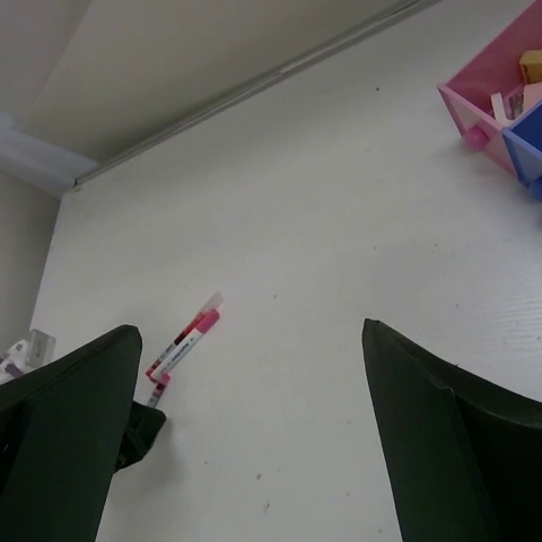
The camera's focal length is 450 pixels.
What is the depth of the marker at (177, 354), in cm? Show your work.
Actual size ≈ 11.7 cm
Edges: (154, 381), (215, 311)
Size in pixels = √((215 − 154)² + (381 − 311)²) = 93 px
Depth = focal length × actual size ÷ size in pixels = 450 × 11.7 ÷ 93 = 56.6 cm
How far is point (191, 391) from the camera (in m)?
0.509
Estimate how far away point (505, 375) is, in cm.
32.9
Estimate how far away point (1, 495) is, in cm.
7.2
